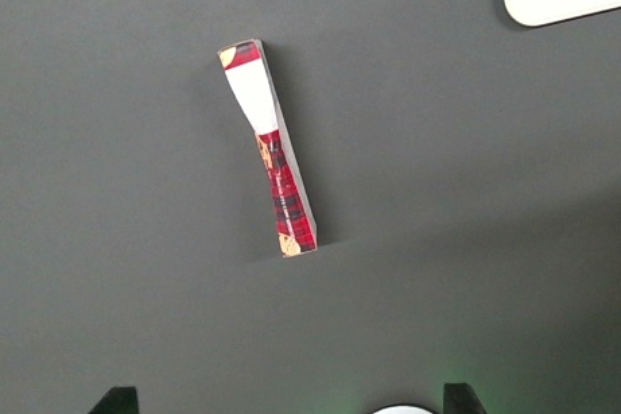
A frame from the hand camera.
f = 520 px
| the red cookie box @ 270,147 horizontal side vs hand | left |
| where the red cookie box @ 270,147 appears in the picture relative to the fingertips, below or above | above |
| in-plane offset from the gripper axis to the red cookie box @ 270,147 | left: 4.5cm, up: 6.2cm |
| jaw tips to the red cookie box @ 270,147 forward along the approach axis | 41.3cm |
